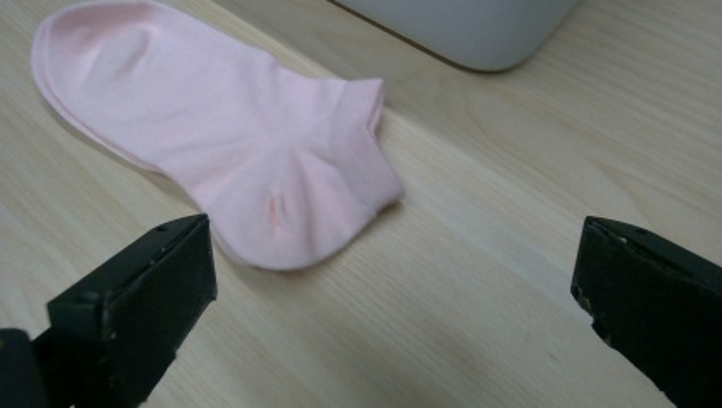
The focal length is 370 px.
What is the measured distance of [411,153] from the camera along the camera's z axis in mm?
169

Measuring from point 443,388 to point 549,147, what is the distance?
11.5 centimetres

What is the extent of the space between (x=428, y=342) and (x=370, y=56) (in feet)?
0.475

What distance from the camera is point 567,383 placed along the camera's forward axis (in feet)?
0.410

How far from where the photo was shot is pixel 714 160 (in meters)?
0.165

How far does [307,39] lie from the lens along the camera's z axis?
0.203 m

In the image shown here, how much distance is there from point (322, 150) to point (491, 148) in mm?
77

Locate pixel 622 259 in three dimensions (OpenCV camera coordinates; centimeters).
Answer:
(5.1, 1.1, 7.2)

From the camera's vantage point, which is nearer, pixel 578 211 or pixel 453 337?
pixel 453 337

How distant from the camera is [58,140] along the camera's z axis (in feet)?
0.575

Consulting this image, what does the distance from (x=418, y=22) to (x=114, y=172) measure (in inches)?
6.30

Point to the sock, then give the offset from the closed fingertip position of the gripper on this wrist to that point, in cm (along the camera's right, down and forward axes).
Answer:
(230,135), offset (-7.0, -3.9, 6.3)

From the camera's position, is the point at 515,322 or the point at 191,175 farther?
the point at 191,175

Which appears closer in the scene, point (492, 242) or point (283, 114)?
point (492, 242)

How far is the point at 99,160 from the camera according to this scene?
0.169 metres

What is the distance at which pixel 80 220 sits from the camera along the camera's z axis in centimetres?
15.6

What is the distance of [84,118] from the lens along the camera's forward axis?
0.181m

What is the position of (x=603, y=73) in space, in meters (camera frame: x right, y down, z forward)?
(0.126, -0.067, 0.190)
